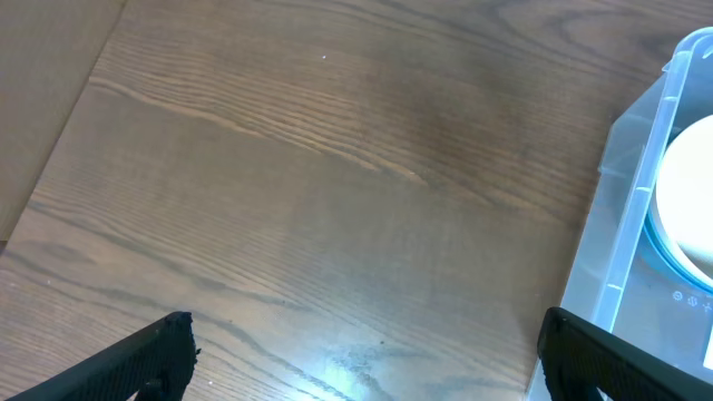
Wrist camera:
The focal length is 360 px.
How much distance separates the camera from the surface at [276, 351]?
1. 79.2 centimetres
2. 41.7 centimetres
2
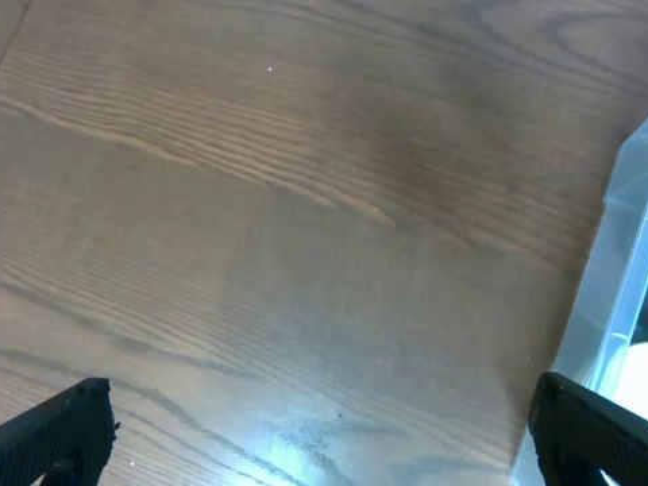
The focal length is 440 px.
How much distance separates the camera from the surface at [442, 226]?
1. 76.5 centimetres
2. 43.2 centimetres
2
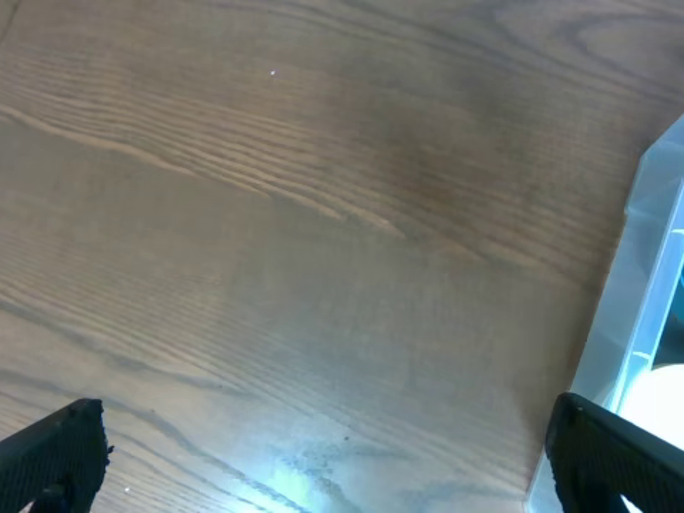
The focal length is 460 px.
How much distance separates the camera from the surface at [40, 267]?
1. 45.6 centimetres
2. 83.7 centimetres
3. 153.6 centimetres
1
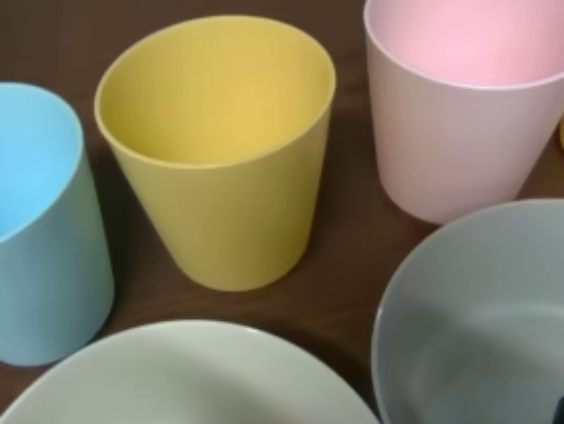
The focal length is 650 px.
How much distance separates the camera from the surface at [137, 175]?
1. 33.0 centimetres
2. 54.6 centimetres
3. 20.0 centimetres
3
